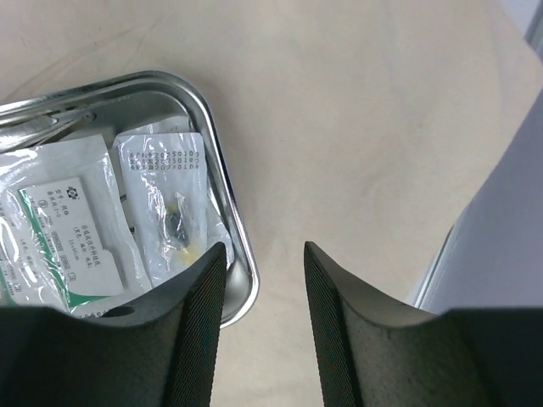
<question>Need the camera-distance difference: pixel (445, 199) minus the white printed packet at (73, 242). In millimeters, please.</question>
<answer>99</answer>
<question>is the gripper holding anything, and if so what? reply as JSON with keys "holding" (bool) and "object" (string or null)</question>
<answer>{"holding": false, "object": null}</answer>
<question>Using depth, how far is pixel (82, 217) from the white printed packet at (73, 242), in millimeters?</question>
<answer>16</answer>
<question>More than 450 mm between the camera and pixel (435, 125)?</question>
<answer>No</answer>
<question>Distance from camera: which is greater, pixel (411, 114) or pixel (157, 22)?</question>
<answer>pixel (411, 114)</answer>
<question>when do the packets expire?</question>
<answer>Can't tell from this photo.</answer>
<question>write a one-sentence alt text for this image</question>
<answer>A wrist camera looks past two dark gripper fingers at a metal tray of sealed packets on a beige surface.</answer>
